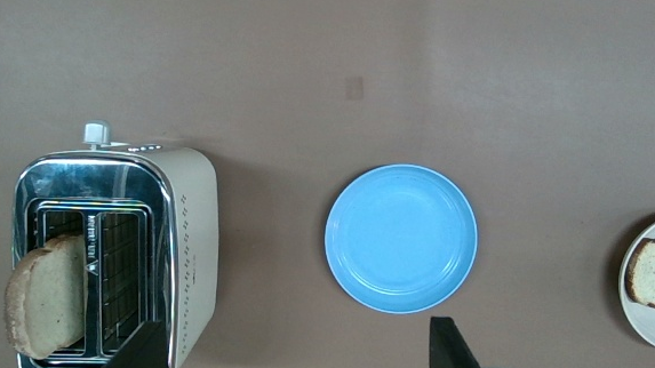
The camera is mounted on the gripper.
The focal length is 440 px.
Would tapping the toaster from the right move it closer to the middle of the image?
No.
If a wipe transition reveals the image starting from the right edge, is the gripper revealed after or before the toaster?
Before.
